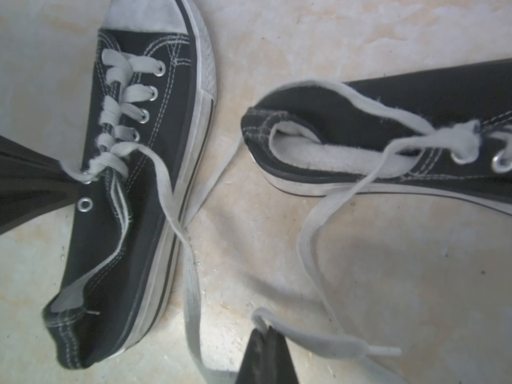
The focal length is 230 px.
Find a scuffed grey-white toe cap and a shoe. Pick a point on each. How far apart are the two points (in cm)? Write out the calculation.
Scuffed grey-white toe cap: at (142, 9), depth ≈ 15.4 cm
Shoe: at (154, 72), depth ≈ 15.2 cm
Difference across the image ≈ 4.2 cm
Depth difference = 15.4 − 15.2 = 0.2 cm
Total distance = √(difference across the image² + depth difference²) = √(4.2² + 0.2²) = 4.2 cm
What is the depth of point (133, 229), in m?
0.142
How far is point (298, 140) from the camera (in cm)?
12.9
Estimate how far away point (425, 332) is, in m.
0.130
